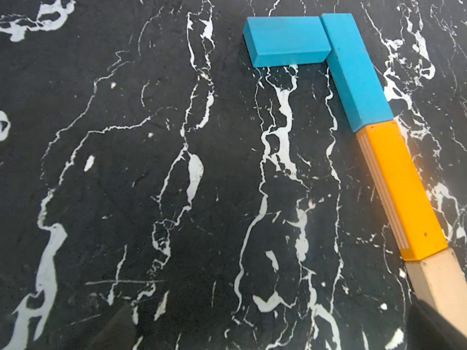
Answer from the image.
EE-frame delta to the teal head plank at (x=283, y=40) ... 0.9 centimeters to the right, 6.5 centimeters up, 15.0 centimeters forward
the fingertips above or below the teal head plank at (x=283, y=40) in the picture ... below
